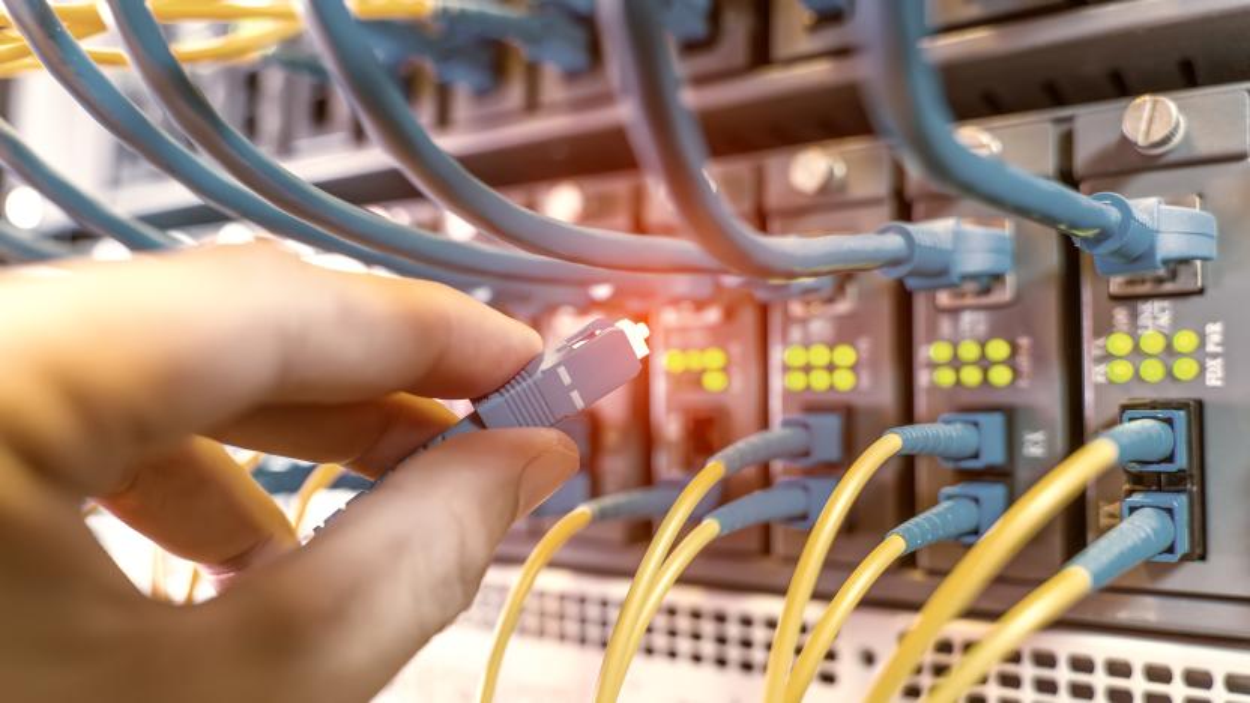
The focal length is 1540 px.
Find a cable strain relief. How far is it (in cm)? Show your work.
Pixel: (1126, 546)
Endpoints: (1086, 571), (1171, 518)
Apparent size = √((1171 - 1086)² + (571 - 518)²) = 100 px
Actual size ≈ 1.6 cm
Depth = focal length · actual size / apparent size = 1540 · 1.6 / 100 = 24.6 cm
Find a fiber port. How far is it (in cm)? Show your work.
Pixel: (1172, 475)
Endpoints: (1162, 400), (1183, 559)
Apparent size = √((1183 - 1162)² + (559 - 400)²) = 160 px
Actual size ≈ 2.8 cm
Depth = focal length · actual size / apparent size = 1540 · 2.8 / 160 = 26.9 cm
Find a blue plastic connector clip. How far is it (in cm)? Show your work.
Pixel: (1150, 236)
Endpoints: (1073, 241), (1217, 232)
Apparent size = √((1217 - 1073)² + (241 - 232)²) = 144 px
Actual size ≈ 2.5 cm
Depth = focal length · actual size / apparent size = 1540 · 2.5 / 144 = 26.7 cm
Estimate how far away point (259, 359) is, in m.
0.198
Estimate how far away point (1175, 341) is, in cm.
27.1
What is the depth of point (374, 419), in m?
0.258
